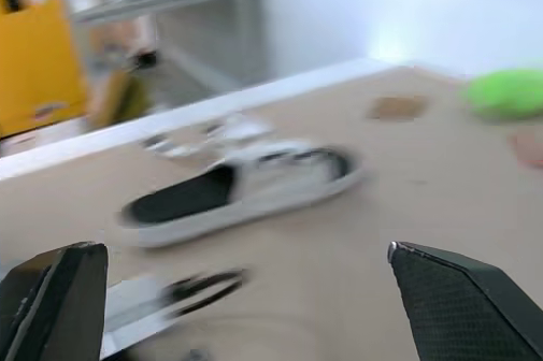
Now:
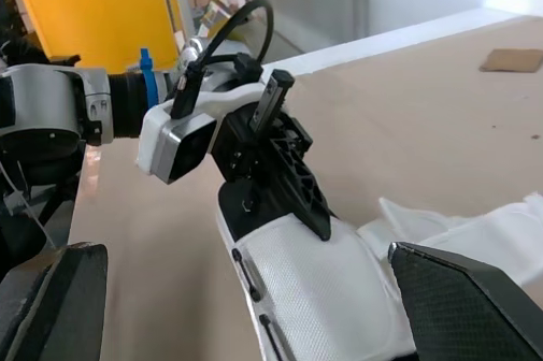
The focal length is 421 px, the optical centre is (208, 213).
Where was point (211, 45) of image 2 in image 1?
moved
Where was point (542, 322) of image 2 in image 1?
on the gripper
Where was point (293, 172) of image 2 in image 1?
moved
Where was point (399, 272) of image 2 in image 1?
on the gripper
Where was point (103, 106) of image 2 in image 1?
moved
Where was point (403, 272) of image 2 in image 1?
on the gripper
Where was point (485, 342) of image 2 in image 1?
on the gripper
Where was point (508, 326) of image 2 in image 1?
on the gripper
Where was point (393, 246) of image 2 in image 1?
on the gripper
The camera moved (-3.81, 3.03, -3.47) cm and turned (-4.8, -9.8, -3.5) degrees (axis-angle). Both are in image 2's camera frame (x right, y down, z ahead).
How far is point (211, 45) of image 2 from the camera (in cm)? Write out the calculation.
Match in image 1: it moved, so can't triangulate
Estimated depth: about 24.8 cm
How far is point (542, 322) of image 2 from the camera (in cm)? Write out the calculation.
Match in image 1: it moves with the camera, so can't triangulate
Estimated depth: about 6.3 cm
